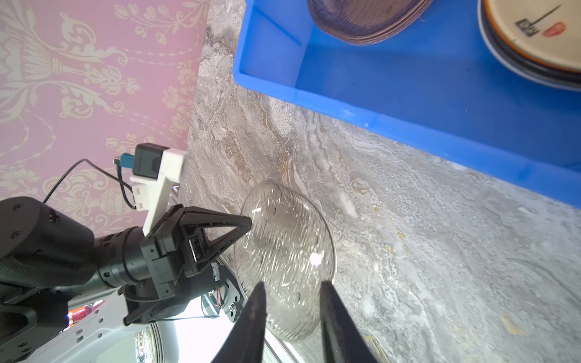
| the blue plastic bin near column 422, row 87 horizontal offset from tool tip | right: 0.125 meters |
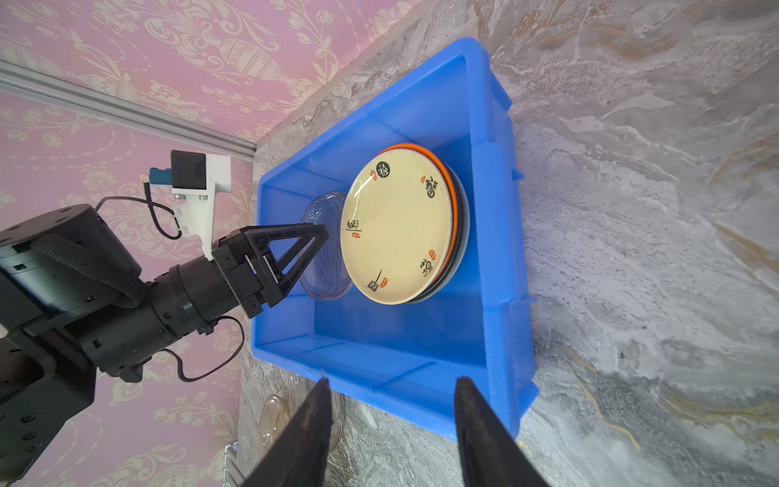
| the cream plate near column 396, row 220 horizontal offset from tool tip | right: 0.005 meters |
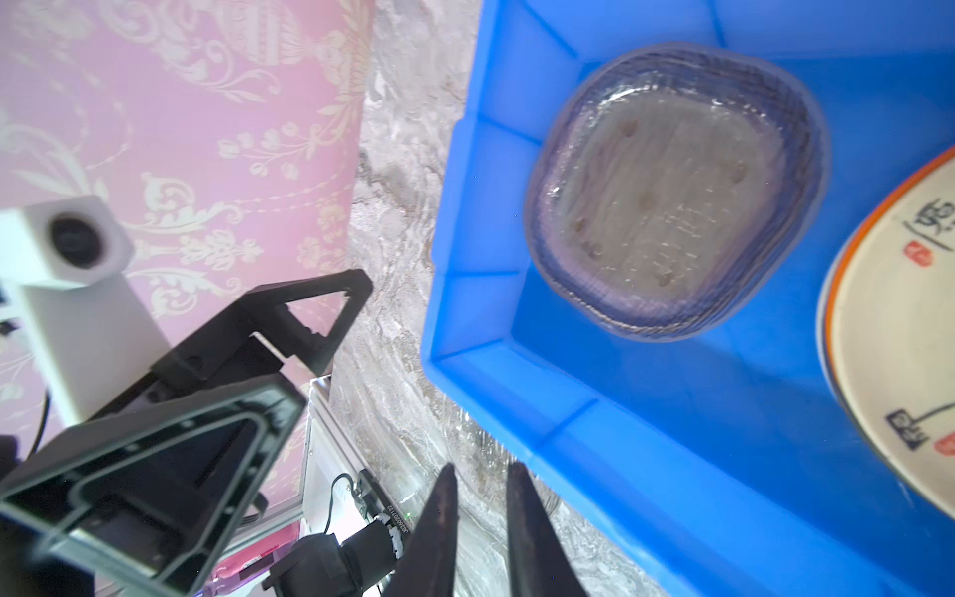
| the plate near column 870, row 330 horizontal offset from tool tip | right: 0.162 meters |
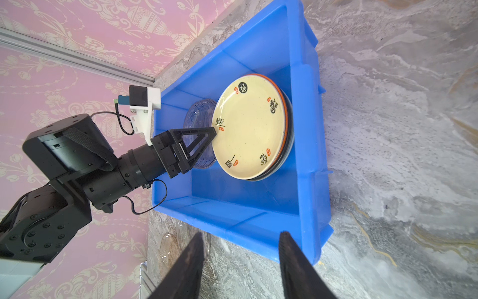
| the cream plate near column 249, row 116 horizontal offset from tool tip | right: 0.015 meters |
